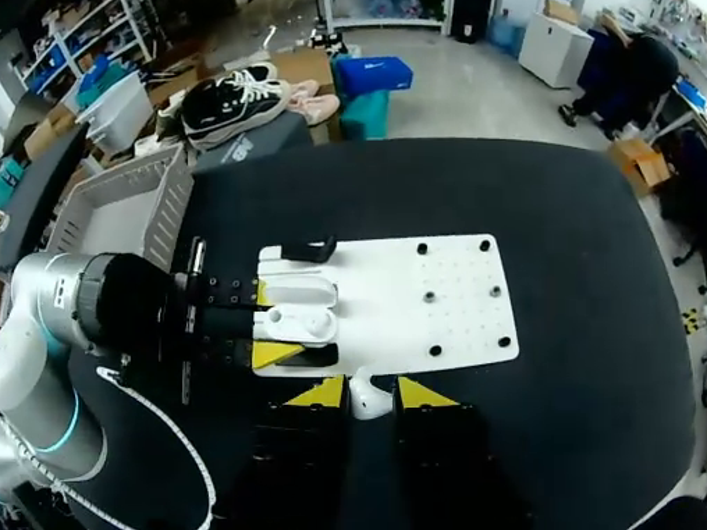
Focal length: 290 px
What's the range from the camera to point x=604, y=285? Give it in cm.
30.7 cm.
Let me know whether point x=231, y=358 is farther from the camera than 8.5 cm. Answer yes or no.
Yes.
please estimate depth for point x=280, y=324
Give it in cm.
18.9 cm.
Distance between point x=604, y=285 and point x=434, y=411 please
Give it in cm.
40.1 cm.
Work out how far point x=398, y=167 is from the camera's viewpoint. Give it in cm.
41.4 cm.
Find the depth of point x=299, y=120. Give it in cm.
68.4 cm.
